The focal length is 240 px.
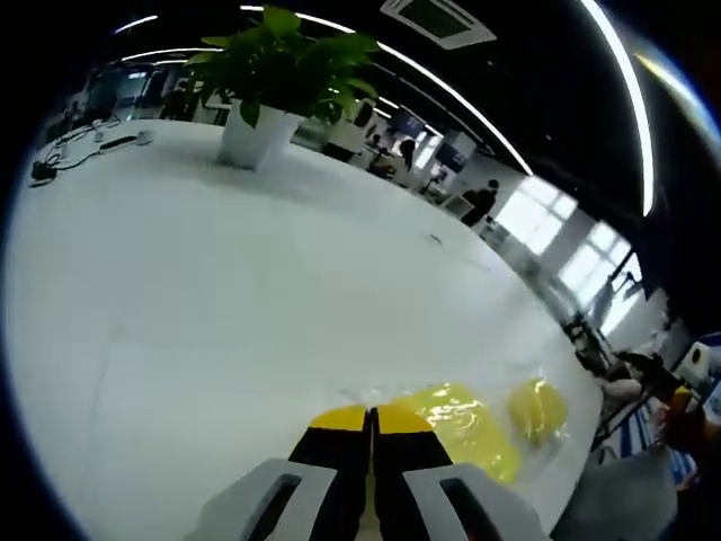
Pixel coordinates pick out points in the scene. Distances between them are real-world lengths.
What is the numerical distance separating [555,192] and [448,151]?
2.821 metres

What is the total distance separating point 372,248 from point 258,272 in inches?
7.34

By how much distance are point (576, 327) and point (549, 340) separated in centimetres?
52.0

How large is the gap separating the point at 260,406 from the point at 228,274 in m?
0.111

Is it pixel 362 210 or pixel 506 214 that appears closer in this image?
pixel 362 210

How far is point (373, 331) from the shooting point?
0.682 feet

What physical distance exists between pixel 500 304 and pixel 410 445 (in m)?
0.486

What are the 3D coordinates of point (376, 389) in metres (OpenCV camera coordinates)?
(0.003, 0.068, 0.163)

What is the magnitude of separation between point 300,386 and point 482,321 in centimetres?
30.7

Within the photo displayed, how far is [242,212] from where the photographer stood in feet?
0.801

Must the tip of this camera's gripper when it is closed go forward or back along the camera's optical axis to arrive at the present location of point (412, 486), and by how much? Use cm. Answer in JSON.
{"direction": "back", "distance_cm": 7.7}

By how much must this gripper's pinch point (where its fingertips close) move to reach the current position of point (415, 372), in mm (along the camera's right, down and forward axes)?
(39, 16, 70)

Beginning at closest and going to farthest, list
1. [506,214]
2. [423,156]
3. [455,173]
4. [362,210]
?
1. [362,210]
2. [455,173]
3. [506,214]
4. [423,156]

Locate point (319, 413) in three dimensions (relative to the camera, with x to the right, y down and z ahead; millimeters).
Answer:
(-32, 70, 128)

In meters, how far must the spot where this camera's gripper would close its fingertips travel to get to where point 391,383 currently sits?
0.054

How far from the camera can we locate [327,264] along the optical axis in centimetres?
25.1

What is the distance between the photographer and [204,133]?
1.451 ft

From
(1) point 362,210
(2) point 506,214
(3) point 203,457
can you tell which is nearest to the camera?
(3) point 203,457

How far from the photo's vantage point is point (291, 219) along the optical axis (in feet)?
0.946

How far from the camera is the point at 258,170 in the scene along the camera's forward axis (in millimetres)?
373

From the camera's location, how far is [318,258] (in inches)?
9.89

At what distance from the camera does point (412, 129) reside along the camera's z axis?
278.3 cm

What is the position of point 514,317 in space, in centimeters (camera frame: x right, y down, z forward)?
(31.8, 5.0, 46.9)

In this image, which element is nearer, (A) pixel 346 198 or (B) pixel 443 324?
(B) pixel 443 324

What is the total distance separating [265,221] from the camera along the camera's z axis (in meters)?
0.253

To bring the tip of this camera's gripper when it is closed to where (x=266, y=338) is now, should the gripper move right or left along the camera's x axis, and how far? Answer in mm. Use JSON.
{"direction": "left", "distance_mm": 69}
